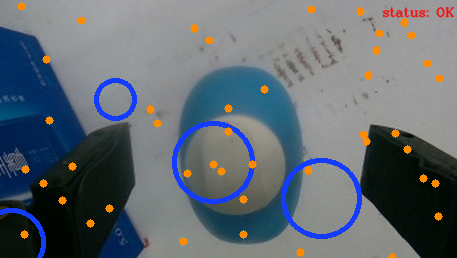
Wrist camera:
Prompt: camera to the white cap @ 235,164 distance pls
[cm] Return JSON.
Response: {"estimate_cm": 8.7}

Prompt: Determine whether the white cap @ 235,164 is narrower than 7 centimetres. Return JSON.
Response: {"estimate": true}

